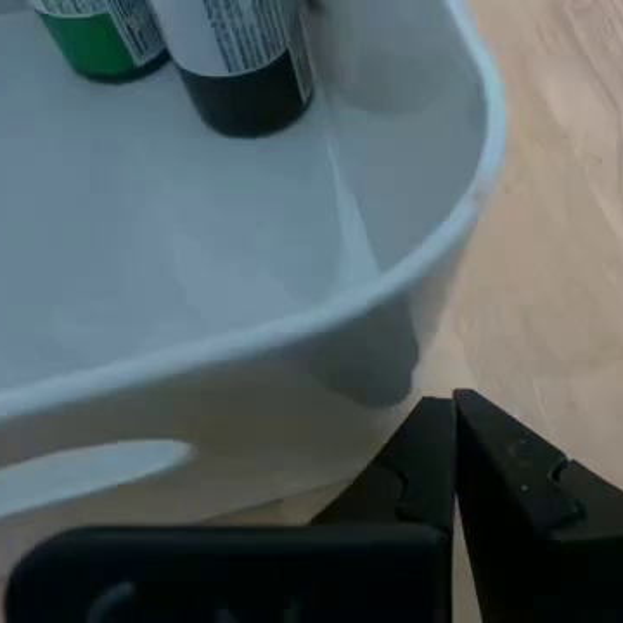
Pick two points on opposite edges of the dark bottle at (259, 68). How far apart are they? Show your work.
Physical span ~ 3.6 cm
Endpoints: (179, 68), (310, 68)
Apparent span = 310 - 179 = 131 px
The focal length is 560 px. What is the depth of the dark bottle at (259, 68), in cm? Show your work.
Depth = focal length * physical span / apparent span = 560 * 3.6 / 131 = 15.4 cm
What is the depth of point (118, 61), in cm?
17.0
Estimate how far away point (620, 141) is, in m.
0.160
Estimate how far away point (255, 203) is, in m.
0.153
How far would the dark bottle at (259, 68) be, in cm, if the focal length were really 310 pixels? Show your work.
Depth = focal length * physical span / apparent span = 310 * 3.6 / 131 = 8.5 cm
